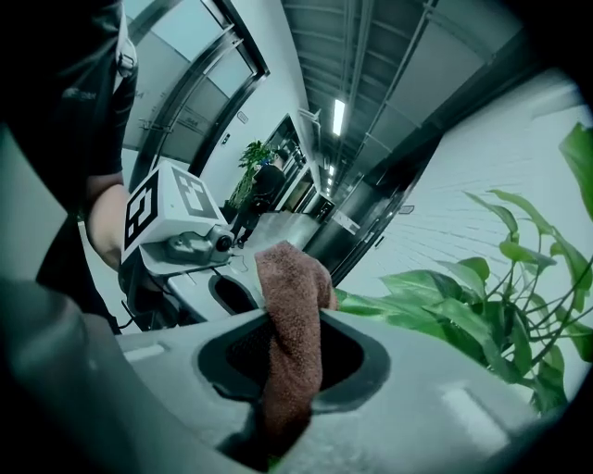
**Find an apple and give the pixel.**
apple not visible

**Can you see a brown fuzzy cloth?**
yes

